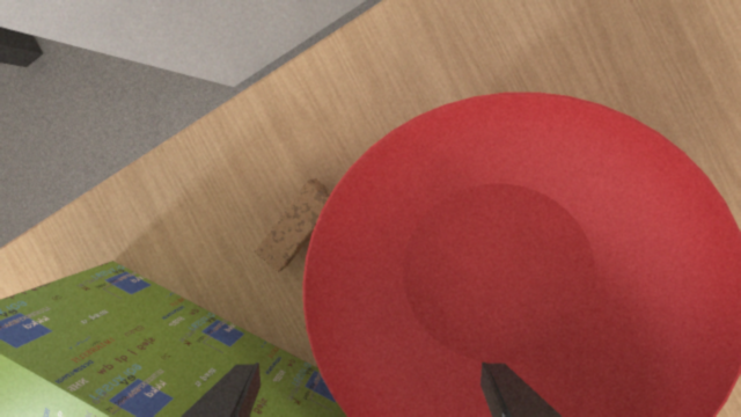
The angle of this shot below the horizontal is 76 degrees.
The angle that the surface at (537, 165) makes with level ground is 33 degrees.
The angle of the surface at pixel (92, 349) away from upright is 0 degrees.
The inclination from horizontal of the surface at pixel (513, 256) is 0 degrees.
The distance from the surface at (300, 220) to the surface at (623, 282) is 6.4 inches.
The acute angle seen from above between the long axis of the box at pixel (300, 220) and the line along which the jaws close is 51 degrees.
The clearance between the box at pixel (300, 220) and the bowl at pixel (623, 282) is 0.8 inches.
